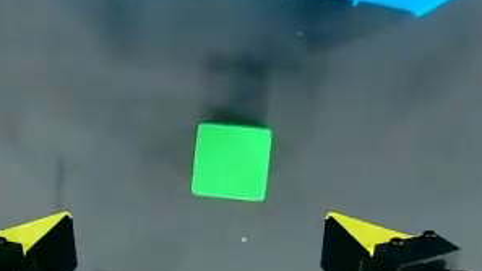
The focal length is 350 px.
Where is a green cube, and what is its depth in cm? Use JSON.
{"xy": [231, 159], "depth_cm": 13.5}
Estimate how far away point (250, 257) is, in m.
0.16
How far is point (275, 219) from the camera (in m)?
0.16
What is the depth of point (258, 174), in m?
0.13
